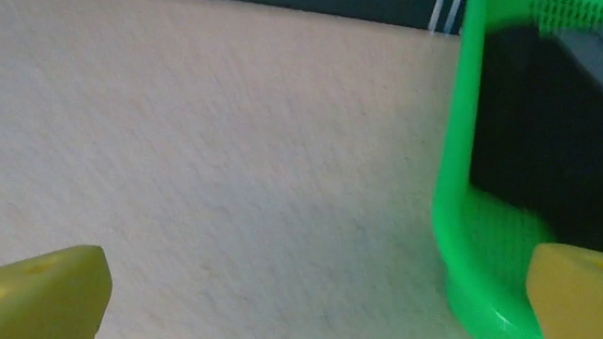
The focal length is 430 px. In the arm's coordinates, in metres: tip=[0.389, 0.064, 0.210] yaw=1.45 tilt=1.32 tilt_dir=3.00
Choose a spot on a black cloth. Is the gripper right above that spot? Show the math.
Black cloth: at (555, 154)
Going straight down, the gripper lands: below the image
Error right in the image ≈ 0.191 m
Error up in the image ≈ 0.167 m
Image right, in the arm's axes = (cos(yaw), sin(yaw)) = (cos(1.45), sin(1.45)) = (0.121, 0.993)
Image up, in the arm's axes = (-sin(yaw), cos(yaw)) = (-0.993, 0.121)
Move = error right · image right + error up · image up = 0.191 · (0.121, 0.993) + 0.167 · (-0.993, 0.121) = (-0.143, 0.210) m
Goal = tip + move = (0.389, 0.064) + (-0.143, 0.210) = (0.246, 0.274) m
Distance to move = √((-0.143)² + 0.210²) = 0.254 m
Lined up (within 0.02 m)? 0.254 ≥ 0.02, so no
